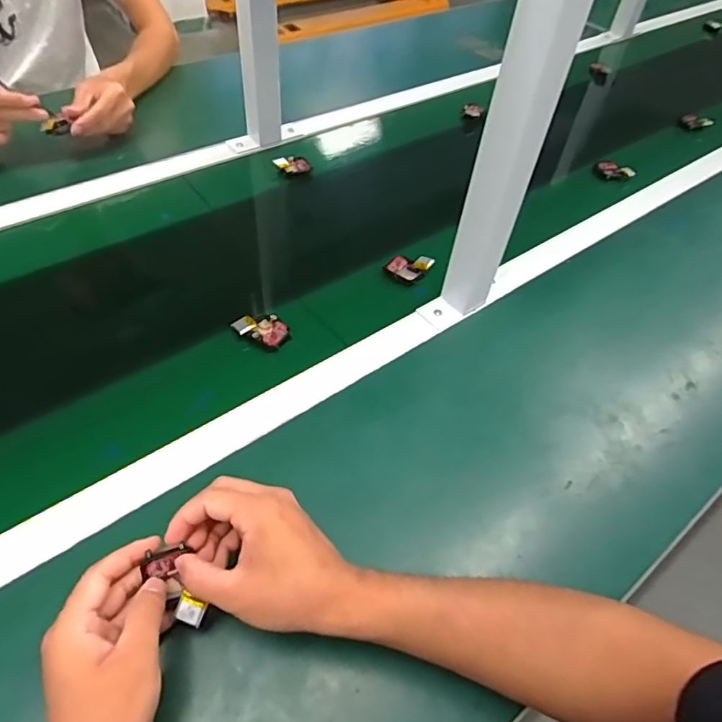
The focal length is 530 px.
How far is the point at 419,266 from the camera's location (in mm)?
641

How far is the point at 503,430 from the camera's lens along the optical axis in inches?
20.14

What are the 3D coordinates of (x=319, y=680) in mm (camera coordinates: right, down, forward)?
(-29, 226, 377)

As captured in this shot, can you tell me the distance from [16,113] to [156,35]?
303 mm

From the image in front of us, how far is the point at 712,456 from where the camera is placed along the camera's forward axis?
1.692 feet

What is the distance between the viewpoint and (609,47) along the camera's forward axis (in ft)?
3.801

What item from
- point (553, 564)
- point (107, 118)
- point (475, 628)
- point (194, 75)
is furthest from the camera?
point (194, 75)

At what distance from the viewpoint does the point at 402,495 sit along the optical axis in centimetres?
47.3

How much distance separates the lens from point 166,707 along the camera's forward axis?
0.361 metres

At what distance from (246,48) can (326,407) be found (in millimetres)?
510

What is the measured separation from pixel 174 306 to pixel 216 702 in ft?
2.952

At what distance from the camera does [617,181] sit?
79.4cm

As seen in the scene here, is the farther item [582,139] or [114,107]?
[582,139]

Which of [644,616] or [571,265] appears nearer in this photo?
[644,616]

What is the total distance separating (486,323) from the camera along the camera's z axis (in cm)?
58.7

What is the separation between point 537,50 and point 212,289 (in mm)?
865

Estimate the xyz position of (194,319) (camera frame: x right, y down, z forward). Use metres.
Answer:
(-0.360, -0.090, 1.154)

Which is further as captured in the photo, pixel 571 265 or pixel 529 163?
pixel 571 265

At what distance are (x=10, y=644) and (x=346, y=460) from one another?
0.282 m

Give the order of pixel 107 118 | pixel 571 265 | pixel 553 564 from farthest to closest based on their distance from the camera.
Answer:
pixel 107 118, pixel 571 265, pixel 553 564

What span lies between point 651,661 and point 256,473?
32.3 cm

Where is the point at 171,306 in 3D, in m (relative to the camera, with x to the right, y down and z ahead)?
(-0.405, -0.116, 1.136)

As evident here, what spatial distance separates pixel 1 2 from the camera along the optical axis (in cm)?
79.2
